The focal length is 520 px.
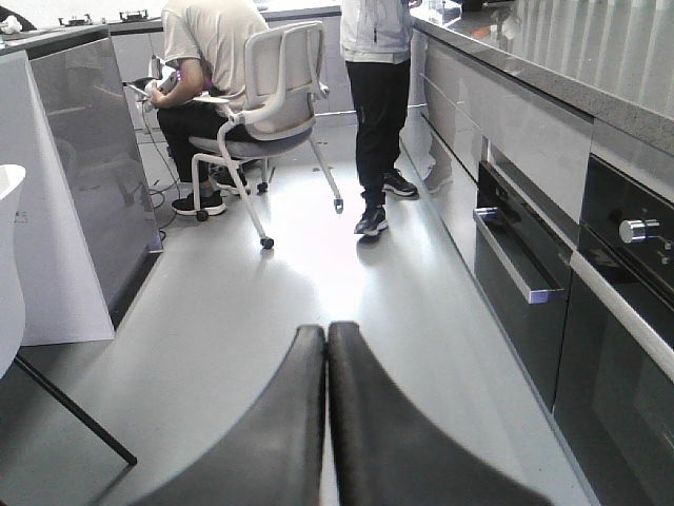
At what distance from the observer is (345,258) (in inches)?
82.26

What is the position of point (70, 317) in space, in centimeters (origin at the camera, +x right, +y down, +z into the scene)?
(-82.3, 28.2, 170.0)

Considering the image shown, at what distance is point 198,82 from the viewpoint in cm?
224.8

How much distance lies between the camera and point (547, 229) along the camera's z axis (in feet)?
3.432

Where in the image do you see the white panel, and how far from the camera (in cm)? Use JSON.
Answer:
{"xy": [52, 242], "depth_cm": 156.8}

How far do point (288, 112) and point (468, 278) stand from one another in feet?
3.172

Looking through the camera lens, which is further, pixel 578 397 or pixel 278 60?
pixel 278 60

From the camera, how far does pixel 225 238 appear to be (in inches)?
92.66

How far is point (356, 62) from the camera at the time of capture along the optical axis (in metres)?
2.069

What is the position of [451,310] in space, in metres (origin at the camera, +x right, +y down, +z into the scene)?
(0.415, 0.262, 1.710)

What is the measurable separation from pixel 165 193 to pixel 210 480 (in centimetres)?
301.4

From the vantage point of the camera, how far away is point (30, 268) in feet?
5.259

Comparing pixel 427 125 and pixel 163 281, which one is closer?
pixel 163 281

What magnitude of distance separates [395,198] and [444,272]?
73.1 centimetres

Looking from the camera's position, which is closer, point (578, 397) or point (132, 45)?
point (578, 397)

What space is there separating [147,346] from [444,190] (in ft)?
4.046

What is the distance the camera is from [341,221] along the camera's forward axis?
7.904ft

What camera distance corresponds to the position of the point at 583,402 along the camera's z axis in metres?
0.983
